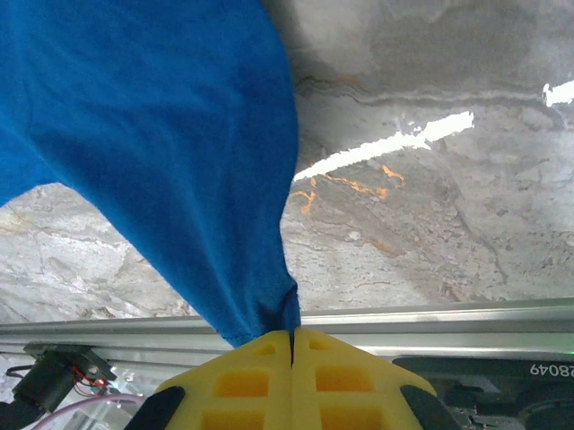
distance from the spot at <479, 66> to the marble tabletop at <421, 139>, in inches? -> ~1.2 inches
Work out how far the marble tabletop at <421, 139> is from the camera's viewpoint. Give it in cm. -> Its depth is about 12.8 centimetres.
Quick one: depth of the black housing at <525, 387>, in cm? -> About 18.4 centimetres from the camera.
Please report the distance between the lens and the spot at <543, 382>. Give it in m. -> Its depth is about 0.177 metres.
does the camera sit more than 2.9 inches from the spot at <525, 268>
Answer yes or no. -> Yes
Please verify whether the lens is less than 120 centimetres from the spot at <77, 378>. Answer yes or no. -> Yes
